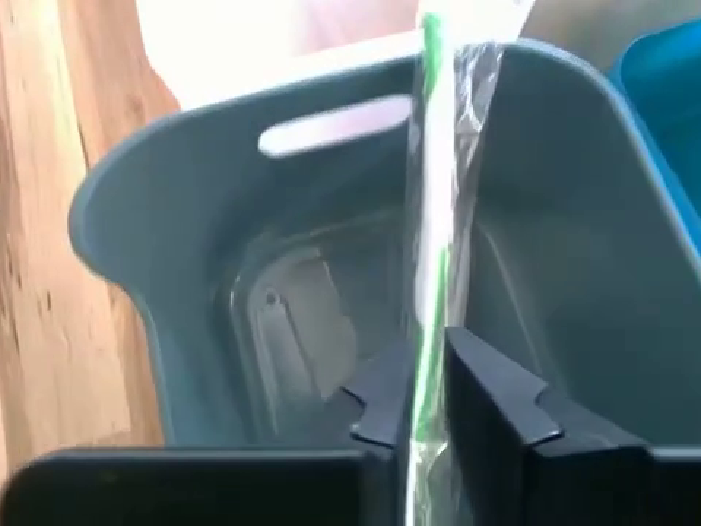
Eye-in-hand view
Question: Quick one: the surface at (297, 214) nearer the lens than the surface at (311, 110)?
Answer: no

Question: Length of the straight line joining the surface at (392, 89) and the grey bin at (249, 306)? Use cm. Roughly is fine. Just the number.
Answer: 10

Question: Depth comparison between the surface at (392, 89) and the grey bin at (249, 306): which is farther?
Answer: grey bin at (249, 306)

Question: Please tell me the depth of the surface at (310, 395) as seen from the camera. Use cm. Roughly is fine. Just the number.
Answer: 18

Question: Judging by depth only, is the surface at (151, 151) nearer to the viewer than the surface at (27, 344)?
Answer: yes

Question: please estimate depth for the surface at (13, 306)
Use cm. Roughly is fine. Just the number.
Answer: 19

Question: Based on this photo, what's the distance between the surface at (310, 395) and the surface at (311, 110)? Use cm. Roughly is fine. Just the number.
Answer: 10

